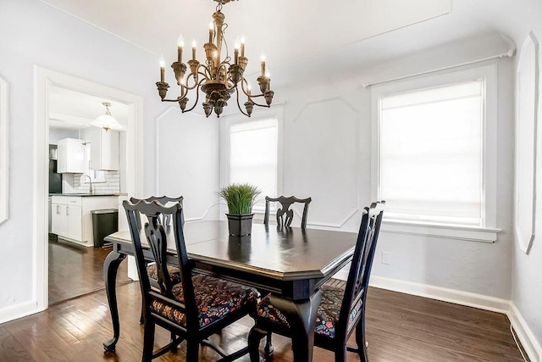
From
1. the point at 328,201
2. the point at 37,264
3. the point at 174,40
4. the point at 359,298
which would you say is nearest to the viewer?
the point at 359,298

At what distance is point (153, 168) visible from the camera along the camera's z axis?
3244 millimetres

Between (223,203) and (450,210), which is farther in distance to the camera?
(223,203)

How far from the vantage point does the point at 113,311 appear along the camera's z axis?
178cm

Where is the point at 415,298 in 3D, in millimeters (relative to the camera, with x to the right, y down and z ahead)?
(1393, 1136, 2621)

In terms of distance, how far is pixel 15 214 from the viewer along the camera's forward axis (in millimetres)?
2184

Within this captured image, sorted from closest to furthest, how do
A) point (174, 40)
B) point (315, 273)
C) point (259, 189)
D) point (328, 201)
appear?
1. point (315, 273)
2. point (174, 40)
3. point (328, 201)
4. point (259, 189)

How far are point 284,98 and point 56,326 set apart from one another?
3.27 m

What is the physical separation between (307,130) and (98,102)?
3.46 m

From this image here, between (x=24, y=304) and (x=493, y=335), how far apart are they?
11.9ft

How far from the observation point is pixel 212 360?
5.49 ft

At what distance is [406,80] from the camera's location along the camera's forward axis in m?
2.83

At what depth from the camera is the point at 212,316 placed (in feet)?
4.45

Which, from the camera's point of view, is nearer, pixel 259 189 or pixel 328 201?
pixel 328 201

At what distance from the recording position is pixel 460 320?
7.23 ft

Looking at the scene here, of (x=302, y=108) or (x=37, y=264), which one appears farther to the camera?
(x=302, y=108)

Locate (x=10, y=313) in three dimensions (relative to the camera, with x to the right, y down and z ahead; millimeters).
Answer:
(-2035, 1033, 2123)

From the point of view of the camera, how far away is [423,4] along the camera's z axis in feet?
6.82

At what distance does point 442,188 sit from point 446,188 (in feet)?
0.11

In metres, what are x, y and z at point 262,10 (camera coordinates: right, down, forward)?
(-0.07, -1.38, 2.20)

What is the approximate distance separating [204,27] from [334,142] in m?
1.83

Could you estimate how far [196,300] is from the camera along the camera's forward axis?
1379 millimetres

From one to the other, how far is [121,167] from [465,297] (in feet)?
19.8
